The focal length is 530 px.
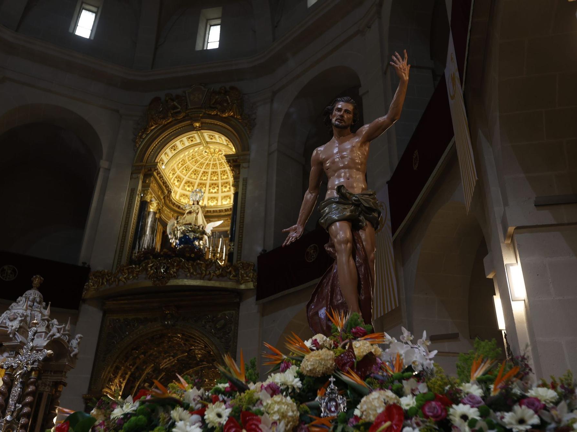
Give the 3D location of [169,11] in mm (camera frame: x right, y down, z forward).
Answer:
(-3412, -5855, 15162)

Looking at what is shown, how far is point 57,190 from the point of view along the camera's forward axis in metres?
15.4

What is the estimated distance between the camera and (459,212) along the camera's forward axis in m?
6.85

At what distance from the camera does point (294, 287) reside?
9743 mm

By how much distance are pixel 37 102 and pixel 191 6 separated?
17.4 feet

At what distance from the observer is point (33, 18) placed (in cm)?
1383

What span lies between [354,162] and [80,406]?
341 inches

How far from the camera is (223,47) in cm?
1443

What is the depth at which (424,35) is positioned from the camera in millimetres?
9984

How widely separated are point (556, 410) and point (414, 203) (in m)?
5.75

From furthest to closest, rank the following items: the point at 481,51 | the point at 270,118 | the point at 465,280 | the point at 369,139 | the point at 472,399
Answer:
the point at 270,118
the point at 465,280
the point at 481,51
the point at 369,139
the point at 472,399

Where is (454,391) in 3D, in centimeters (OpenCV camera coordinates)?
(54, 58, 175)

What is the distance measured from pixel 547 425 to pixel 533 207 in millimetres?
3368

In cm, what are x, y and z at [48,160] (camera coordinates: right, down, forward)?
(-698, -161, 1544)

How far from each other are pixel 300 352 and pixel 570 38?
3.86m

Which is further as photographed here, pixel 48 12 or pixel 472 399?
pixel 48 12

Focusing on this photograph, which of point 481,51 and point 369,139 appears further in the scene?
point 481,51

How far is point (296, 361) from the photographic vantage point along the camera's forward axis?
7.48 ft

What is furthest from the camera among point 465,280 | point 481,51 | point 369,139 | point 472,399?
point 465,280

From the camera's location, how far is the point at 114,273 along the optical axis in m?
11.2

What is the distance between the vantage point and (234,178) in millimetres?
12497

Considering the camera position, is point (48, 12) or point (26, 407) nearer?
point (26, 407)

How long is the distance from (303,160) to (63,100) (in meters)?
6.12
